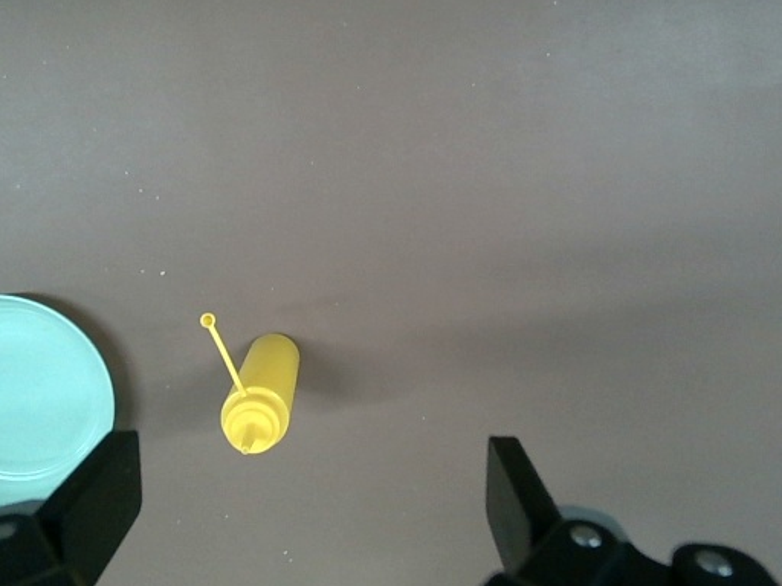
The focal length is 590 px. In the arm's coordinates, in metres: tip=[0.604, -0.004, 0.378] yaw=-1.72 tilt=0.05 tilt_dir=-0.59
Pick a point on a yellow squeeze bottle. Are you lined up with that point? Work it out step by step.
Yellow squeeze bottle: pixel (257, 405)
Where the gripper would land: (333, 267)
Error right in the image ≈ -0.052 m
Error up in the image ≈ -0.076 m
Image right, in the arm's axes = (cos(yaw), sin(yaw)) = (cos(-1.72), sin(-1.72)) = (-0.149, -0.989)
Image up, in the arm's axes = (-sin(yaw), cos(yaw)) = (0.989, -0.149)
Move = error right * image right + error up * image up = -0.052 * (-0.149, -0.989) + (-0.076) * (0.989, -0.149) = (-0.067, 0.063) m
New position = tip + move = (0.604, -0.004) + (-0.067, 0.063) = (0.537, 0.059) m
Distance to move = sqrt((-0.067)^2 + 0.063^2) = 0.092 m
Lined up (within 0.02 m)? 0.092 >= 0.02, so no
